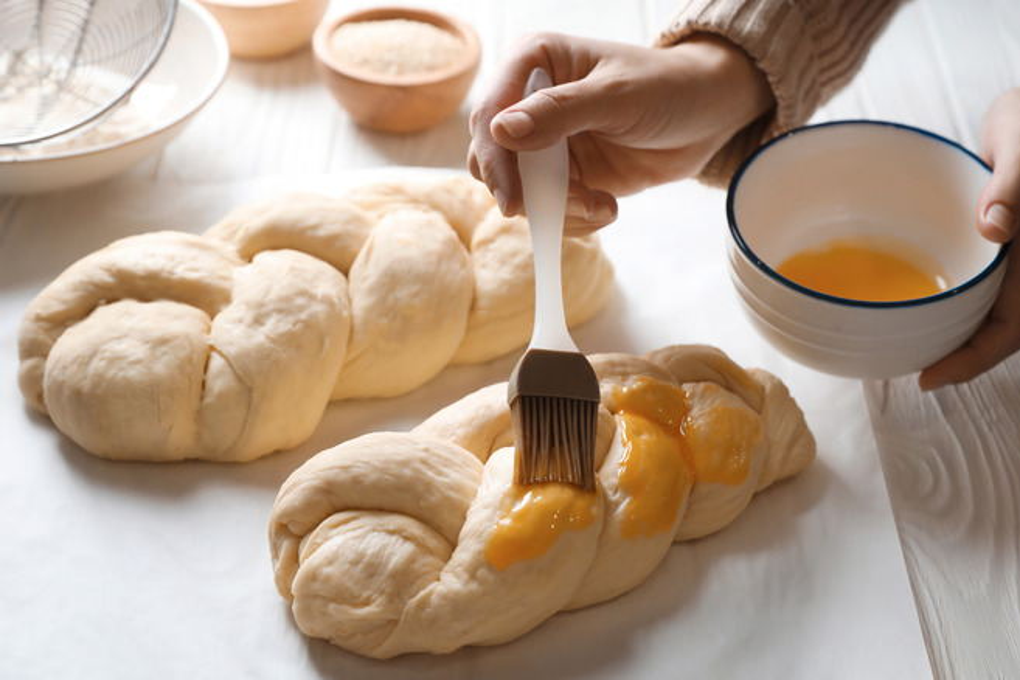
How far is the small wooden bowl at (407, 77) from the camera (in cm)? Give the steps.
Opposite edges: (312, 52), (482, 52)
Physical size ≈ 8.7 cm
Size in pixels = 482 - 312 = 170 px
Focal length ≈ 2130 px
Distance from the camera = focal length × physical size / size in pixels = 2130 × 8.7 / 170 = 109.0 cm
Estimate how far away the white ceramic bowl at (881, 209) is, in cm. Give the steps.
Opposite edges: (727, 249), (1008, 249)
Physical size ≈ 12.8 cm
Size in pixels = 1008 - 727 = 281 px
Distance from the camera = focal length × physical size / size in pixels = 2130 × 12.8 / 281 = 97.0 cm
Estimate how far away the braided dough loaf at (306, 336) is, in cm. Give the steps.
Opposite edges: (22, 396), (531, 254)
Physical size ≈ 23.3 cm
Size in pixels = √((531 - 22)² + (396 - 254)²) = 528 px
Distance from the camera = focal length × physical size / size in pixels = 2130 × 23.3 / 528 = 94.0 cm
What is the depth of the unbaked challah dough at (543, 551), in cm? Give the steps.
Opposite edges: (283, 599), (793, 397)
Physical size ≈ 22.3 cm
Size in pixels = √((793 - 283)² + (599 - 397)²) = 549 px
Distance from the camera = focal length × physical size / size in pixels = 2130 × 22.3 / 549 = 86.5 cm
